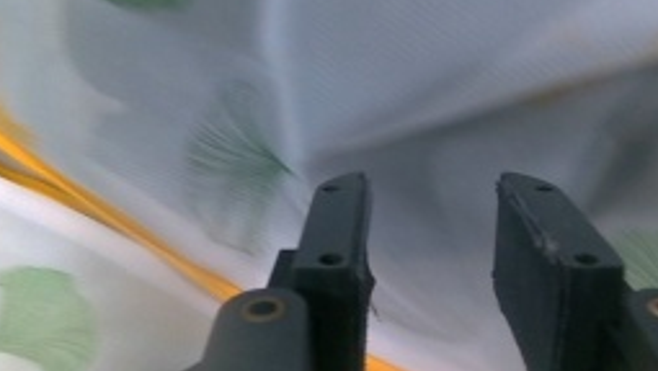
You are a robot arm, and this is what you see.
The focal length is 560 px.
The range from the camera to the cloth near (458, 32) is 141 millimetres.
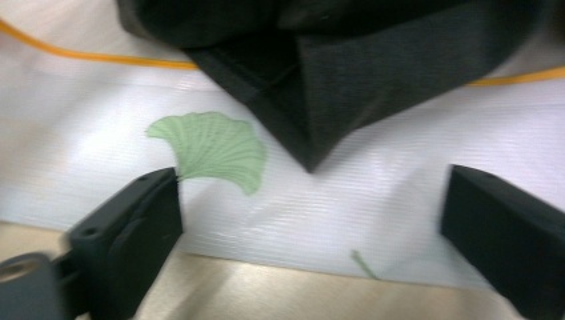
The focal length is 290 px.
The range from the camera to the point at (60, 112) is 159 millimetres.
